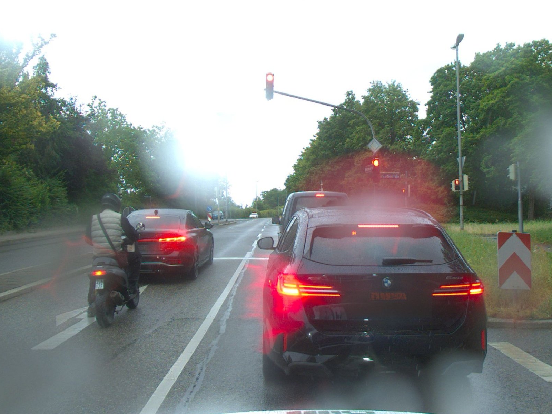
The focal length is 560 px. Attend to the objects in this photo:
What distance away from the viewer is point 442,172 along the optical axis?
4947cm

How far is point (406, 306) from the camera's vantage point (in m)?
4.12

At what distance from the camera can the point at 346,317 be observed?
414 cm

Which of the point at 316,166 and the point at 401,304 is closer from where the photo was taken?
the point at 401,304

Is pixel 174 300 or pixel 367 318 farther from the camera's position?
pixel 174 300

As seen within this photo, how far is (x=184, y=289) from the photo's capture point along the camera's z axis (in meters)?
10.7

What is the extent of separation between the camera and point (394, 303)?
163 inches

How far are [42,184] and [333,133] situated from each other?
3632cm

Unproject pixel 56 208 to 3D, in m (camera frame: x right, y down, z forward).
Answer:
(-14.10, 0.09, 36.56)

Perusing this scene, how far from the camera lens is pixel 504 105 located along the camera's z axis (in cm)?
4375

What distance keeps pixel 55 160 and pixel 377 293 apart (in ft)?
118

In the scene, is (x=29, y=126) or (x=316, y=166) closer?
(x=29, y=126)

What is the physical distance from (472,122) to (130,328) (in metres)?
43.3

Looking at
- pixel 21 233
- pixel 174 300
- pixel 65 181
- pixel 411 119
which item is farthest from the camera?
pixel 411 119

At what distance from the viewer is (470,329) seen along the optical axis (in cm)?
411

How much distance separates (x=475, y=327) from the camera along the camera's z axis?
411 centimetres

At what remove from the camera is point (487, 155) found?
49433mm

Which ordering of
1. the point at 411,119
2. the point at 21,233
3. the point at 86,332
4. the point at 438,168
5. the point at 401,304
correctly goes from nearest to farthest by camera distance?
the point at 401,304 → the point at 86,332 → the point at 21,233 → the point at 438,168 → the point at 411,119

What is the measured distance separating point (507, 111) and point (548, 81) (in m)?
3.71

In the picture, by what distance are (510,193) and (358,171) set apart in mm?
16371

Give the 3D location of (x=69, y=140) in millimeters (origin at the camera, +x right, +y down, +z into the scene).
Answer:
(-14665, -4550, 40418)

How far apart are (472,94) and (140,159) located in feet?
147

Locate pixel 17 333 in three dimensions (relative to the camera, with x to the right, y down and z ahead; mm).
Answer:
(-3161, 1482, 6999)
